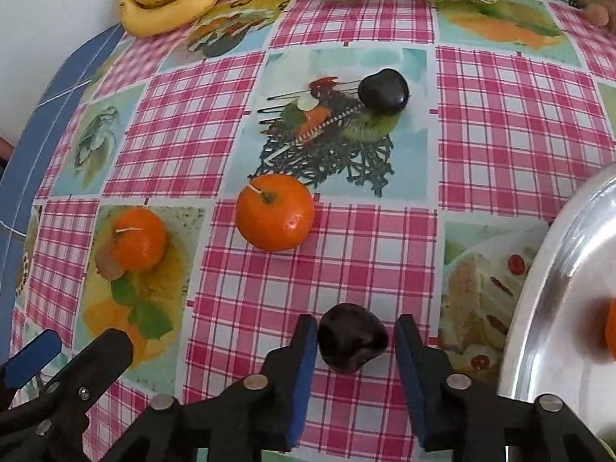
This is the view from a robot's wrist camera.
Let's figure out how wide the dark plum is. Use mm. Number only.
29
What depth would a depth sensor at the camera report for the steel bowl, in mm? Number only.
107
